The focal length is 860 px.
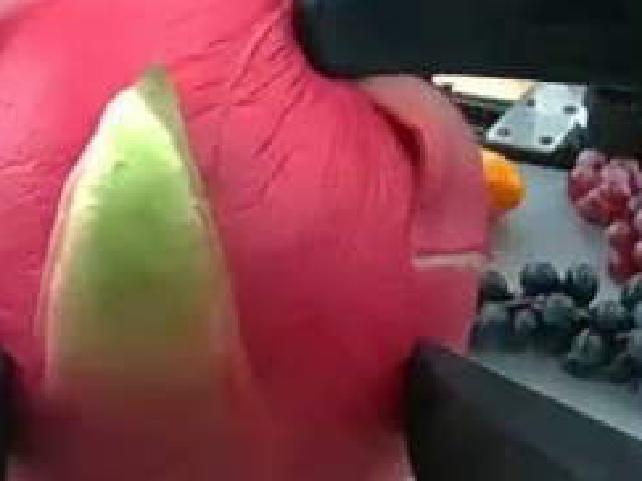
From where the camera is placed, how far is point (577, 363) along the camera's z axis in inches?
19.17

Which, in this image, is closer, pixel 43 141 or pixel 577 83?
pixel 43 141

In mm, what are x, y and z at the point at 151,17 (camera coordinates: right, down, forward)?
(-20, -26, 99)

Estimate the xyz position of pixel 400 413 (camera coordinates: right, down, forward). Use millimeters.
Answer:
(9, 21, 111)

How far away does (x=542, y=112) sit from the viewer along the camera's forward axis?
700 mm

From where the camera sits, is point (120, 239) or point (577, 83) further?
point (577, 83)

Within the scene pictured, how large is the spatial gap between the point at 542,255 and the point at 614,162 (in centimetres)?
8.6

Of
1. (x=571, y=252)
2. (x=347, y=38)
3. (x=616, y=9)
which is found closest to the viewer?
(x=347, y=38)

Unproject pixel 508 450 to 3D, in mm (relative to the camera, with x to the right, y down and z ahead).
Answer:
(17, 20, 85)

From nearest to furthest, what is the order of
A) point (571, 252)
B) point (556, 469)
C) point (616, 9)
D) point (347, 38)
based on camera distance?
1. point (556, 469)
2. point (347, 38)
3. point (616, 9)
4. point (571, 252)

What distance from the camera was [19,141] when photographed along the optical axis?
9.4 centimetres

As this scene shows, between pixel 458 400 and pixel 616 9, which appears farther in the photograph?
pixel 616 9

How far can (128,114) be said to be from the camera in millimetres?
87

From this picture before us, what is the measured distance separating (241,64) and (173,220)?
0.023 m

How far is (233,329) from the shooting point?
9.2 cm

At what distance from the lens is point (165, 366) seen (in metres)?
0.091

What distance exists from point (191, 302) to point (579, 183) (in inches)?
21.83

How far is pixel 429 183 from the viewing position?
0.110 meters

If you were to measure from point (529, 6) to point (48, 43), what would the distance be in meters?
0.065

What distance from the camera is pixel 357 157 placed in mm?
102

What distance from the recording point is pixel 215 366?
9.2 cm

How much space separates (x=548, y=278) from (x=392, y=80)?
414 millimetres

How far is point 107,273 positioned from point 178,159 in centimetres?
1.4
